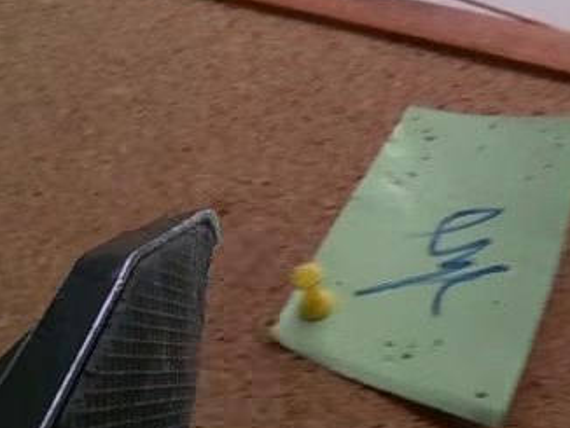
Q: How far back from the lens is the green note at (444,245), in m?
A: ~0.161 metres
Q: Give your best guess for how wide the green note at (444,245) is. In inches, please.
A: ~2.0 inches
